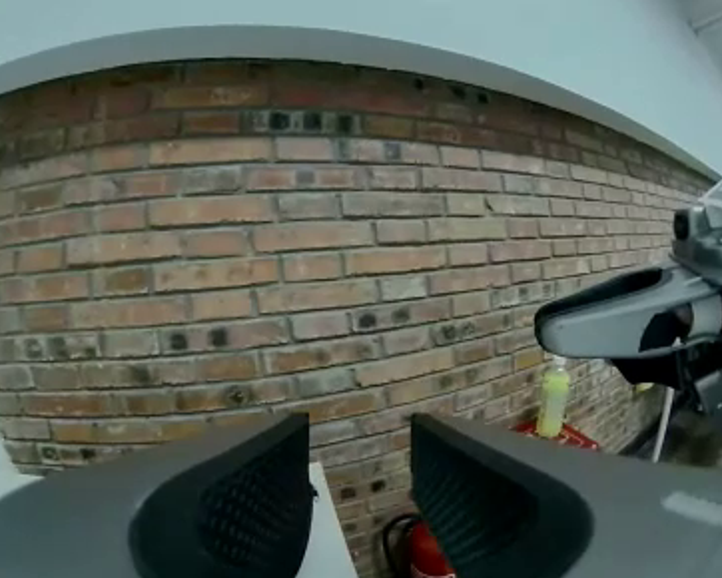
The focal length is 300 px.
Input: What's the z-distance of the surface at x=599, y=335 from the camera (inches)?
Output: Estimated at 5.3 inches.
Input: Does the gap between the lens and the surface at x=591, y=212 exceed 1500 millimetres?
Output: no
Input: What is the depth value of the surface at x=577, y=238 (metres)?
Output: It's about 0.791 metres away.
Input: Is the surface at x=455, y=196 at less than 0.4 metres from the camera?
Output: no
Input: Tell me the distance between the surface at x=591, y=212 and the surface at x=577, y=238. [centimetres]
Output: That's roughly 12.5 centimetres.
